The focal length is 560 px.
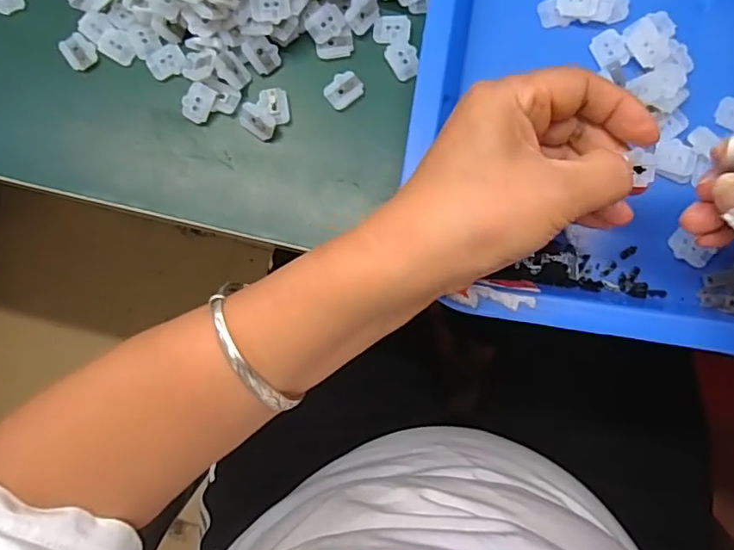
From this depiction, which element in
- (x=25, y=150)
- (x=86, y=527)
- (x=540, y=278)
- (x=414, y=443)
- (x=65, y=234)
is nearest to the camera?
(x=86, y=527)

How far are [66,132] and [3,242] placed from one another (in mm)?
1002

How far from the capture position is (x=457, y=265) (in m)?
0.216

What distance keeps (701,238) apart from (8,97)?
0.387 meters

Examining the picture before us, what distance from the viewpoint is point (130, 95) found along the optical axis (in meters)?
0.325

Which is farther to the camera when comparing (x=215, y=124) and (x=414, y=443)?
(x=414, y=443)

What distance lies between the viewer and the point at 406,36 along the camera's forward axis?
0.315 m

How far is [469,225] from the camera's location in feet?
0.689

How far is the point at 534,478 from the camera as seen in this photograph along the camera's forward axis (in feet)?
1.469

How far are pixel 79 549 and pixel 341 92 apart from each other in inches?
9.94

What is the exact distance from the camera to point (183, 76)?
0.321 metres

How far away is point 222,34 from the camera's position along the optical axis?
12.20 inches

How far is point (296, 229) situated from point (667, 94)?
0.212 meters

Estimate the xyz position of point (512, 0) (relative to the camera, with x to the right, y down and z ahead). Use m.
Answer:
(0.085, -0.161, 0.317)

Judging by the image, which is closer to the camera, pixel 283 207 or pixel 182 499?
pixel 283 207

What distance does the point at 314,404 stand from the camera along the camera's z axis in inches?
22.35

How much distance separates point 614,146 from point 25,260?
1.276 m

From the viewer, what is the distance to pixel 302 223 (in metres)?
0.310

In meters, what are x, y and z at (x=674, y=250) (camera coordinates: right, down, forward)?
(0.163, -0.013, 0.294)

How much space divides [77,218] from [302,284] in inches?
46.91

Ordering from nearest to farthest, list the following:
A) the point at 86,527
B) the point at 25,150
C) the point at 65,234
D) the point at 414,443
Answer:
the point at 86,527 < the point at 25,150 < the point at 414,443 < the point at 65,234

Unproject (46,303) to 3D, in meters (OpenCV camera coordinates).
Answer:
(-0.724, 0.062, 1.273)
